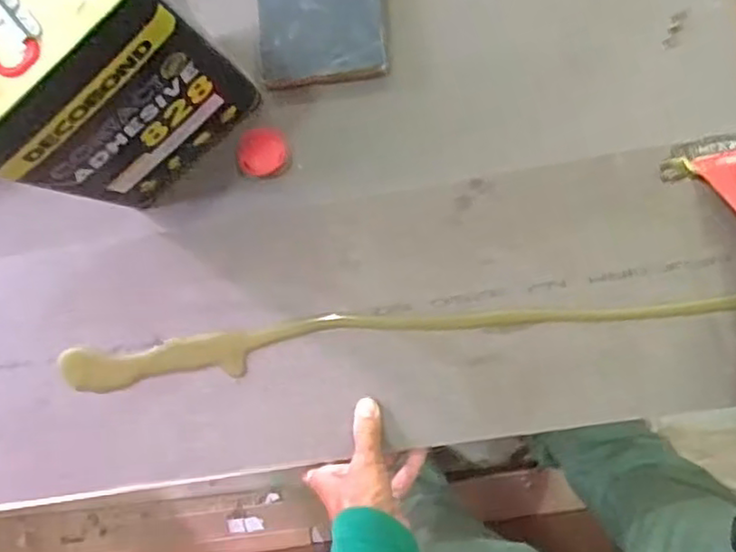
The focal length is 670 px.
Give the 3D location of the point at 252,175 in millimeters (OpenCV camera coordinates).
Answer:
(-107, -94, 626)

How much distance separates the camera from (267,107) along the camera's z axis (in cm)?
61.7

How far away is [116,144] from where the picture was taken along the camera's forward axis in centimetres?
50.9

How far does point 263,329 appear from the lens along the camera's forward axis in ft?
1.94

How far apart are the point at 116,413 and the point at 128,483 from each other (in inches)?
2.60

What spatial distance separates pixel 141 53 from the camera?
44.4 centimetres

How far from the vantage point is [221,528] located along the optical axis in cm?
129.9

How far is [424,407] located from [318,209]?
7.86 inches

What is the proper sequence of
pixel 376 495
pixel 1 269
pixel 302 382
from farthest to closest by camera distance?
pixel 1 269 > pixel 302 382 > pixel 376 495

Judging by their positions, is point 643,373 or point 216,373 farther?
point 216,373

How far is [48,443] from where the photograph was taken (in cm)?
64.5

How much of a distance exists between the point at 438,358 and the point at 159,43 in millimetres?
323

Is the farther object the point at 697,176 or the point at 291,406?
the point at 291,406

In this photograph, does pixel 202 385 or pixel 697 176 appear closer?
pixel 697 176

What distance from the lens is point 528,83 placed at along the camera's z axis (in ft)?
1.96

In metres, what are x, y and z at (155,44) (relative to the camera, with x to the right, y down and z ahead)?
(-0.139, -0.151, 0.443)

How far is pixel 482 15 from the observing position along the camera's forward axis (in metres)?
0.60

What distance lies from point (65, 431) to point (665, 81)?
630 millimetres

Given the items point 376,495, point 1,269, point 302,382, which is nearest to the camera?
point 376,495

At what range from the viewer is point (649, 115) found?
571 mm

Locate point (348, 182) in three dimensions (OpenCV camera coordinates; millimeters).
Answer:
(-17, -85, 608)

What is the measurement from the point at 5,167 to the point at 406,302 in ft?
1.03

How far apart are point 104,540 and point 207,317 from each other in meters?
0.99
